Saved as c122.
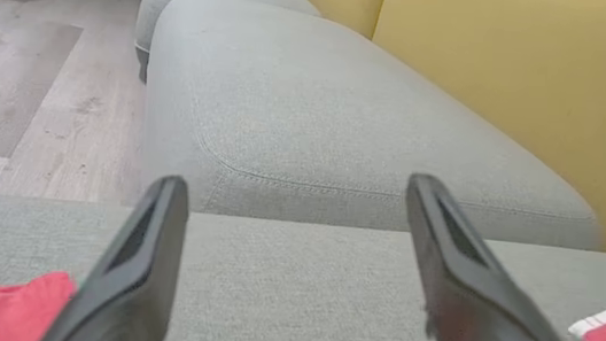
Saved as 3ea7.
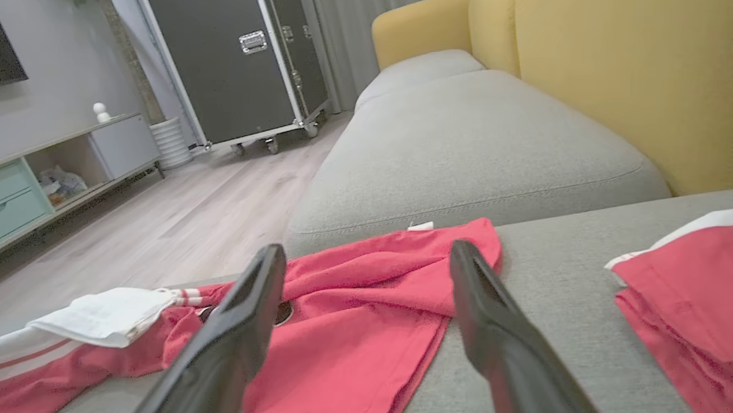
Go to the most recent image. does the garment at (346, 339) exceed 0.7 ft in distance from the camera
Yes
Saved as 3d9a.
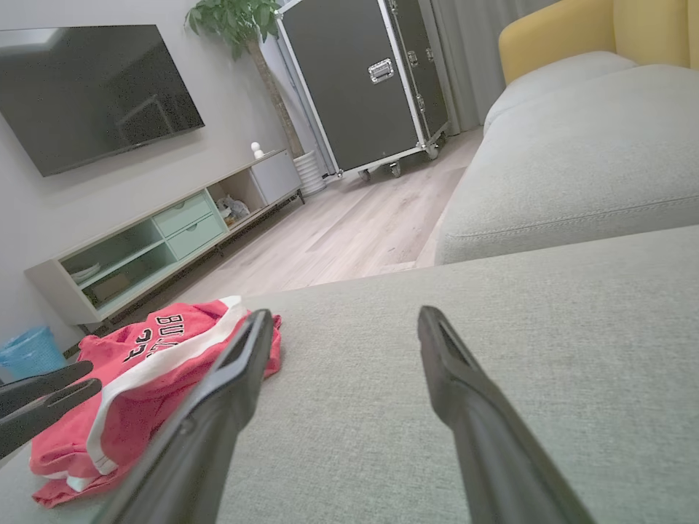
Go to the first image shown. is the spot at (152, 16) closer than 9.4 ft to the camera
Yes
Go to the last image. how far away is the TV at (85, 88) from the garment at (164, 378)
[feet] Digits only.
8.1
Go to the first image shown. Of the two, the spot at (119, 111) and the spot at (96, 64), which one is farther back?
spot at (96, 64)
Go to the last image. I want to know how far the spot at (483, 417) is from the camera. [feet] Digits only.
0.2
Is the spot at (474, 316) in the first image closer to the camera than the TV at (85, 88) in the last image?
Yes
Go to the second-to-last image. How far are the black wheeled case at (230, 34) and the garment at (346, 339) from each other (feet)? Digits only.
8.4
